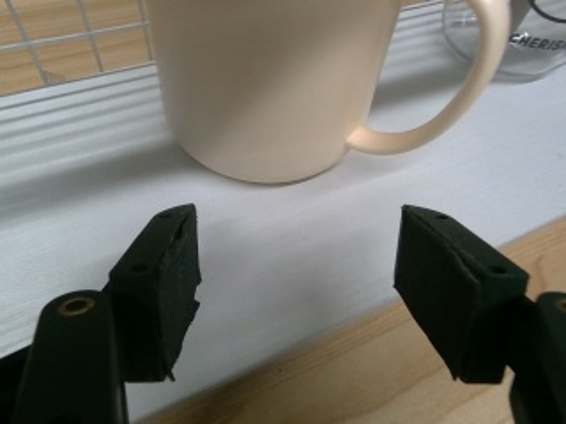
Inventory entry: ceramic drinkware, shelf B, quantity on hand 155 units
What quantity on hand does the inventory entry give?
155 units
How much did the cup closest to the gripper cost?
I can't tell its price from the photo.
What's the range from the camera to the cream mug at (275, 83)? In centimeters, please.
11.3 centimetres.
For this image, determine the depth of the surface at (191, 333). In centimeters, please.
11.9 centimetres.
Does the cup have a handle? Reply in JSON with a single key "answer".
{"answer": "yes"}
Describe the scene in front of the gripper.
A cream mug stands on a white surface, with its handle towards the right. Light wood shows in the near corner and a wire grid is behind the mug on the left. A clear container with dark lettering is partly visible at the upper right, and two black gripper fingers reach in from the bottom.
